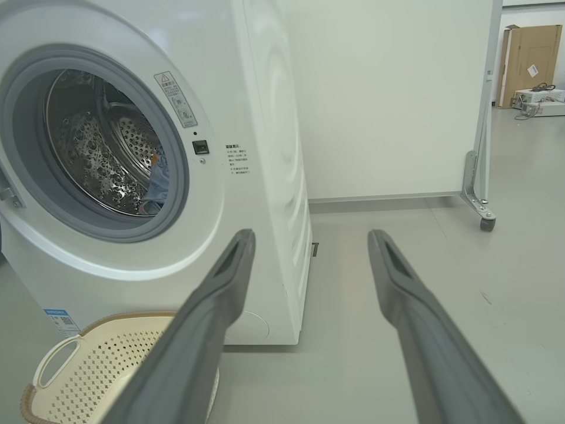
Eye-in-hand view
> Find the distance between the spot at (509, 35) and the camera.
Looks like 291.9cm.
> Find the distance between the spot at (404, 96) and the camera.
Looks like 101.3cm.
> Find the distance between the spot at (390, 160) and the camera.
Looks like 110.9cm.
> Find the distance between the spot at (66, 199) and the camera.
Looks like 62.1cm.
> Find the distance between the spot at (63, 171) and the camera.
Looks like 65.6cm.
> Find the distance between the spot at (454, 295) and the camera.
Looks like 73.7cm.
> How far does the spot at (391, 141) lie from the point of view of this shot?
I'd say 108.0cm.
